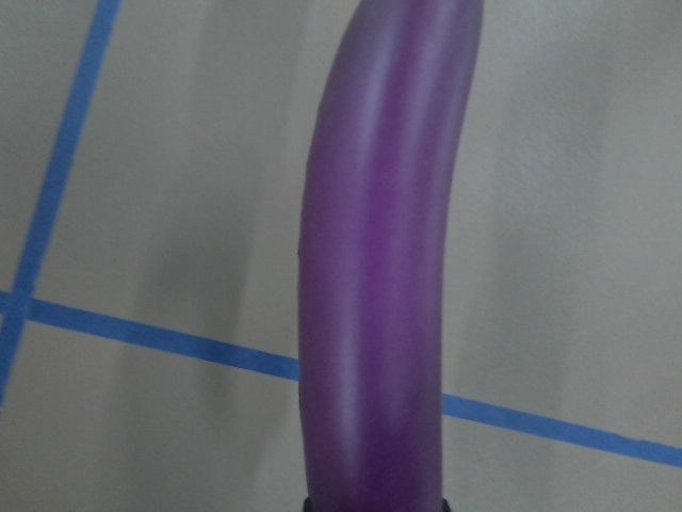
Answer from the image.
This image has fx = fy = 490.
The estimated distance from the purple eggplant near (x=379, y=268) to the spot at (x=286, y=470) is 16.6 centimeters.
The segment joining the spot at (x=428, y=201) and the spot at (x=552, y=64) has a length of 20.6 centimeters.
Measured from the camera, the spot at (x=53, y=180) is 22.2 centimeters away.
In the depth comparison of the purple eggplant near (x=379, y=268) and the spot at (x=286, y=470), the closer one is the purple eggplant near (x=379, y=268).
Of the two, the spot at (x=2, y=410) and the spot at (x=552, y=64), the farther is the spot at (x=552, y=64).
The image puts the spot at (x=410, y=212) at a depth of 9.9 centimeters.
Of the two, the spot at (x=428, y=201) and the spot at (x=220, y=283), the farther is the spot at (x=220, y=283).
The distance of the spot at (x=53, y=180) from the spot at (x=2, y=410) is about 10.2 centimeters.
